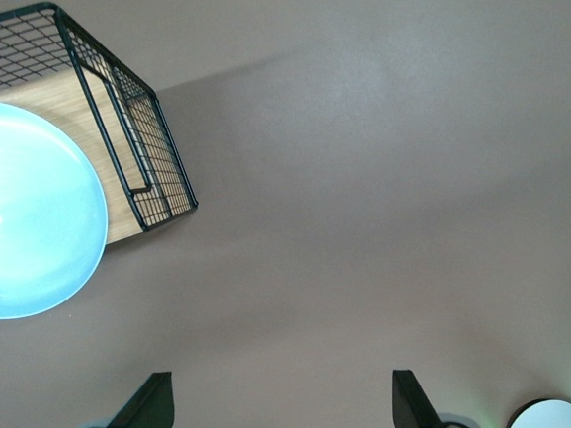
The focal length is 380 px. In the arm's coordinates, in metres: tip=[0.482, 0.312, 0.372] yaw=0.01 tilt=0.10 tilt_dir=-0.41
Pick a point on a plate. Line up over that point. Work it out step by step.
Plate: pixel (46, 200)
Where the gripper would land: (272, 240)
Error right in the picture: about -0.197 m
Error up in the picture: about 0.070 m
Picture right, in the arm's axes = (cos(yaw), sin(yaw)) = (cos(0.01), sin(0.01)) = (1.000, 0.010)
Picture up, in the arm's axes = (-sin(yaw), cos(yaw)) = (-0.010, 1.000)
Move = error right * picture right + error up * picture up = -0.197 * (1.000, 0.010) + 0.070 * (-0.010, 1.000) = (-0.198, 0.068) m
Target = tip + move = (0.482, 0.312) + (-0.198, 0.068) = (0.284, 0.380) m
Distance to move = sqrt((-0.198)^2 + 0.068^2) = 0.209 m
Already lined up (within 0.02 m)? 0.209 >= 0.02, so no
